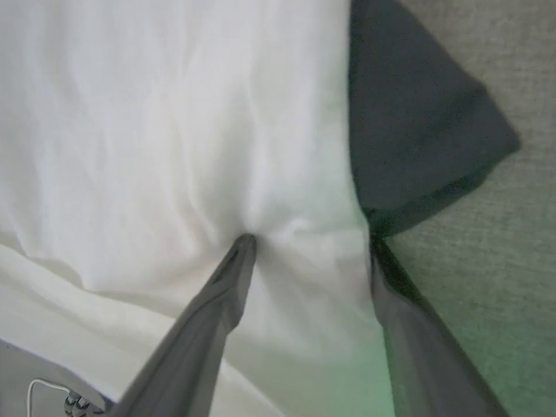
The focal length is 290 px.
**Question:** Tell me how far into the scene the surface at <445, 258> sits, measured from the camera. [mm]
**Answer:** I'd estimate 81 millimeters.

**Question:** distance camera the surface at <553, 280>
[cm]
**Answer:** Estimated at 7.0 centimeters.

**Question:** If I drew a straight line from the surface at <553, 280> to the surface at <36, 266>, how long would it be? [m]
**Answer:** Roughly 0.238 meters in a straight line.

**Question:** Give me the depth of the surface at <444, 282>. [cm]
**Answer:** Roughly 8.2 centimeters.

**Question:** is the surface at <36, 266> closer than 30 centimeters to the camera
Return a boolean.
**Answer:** True

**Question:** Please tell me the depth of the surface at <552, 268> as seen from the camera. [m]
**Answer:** Its depth is about 0.070 meters.

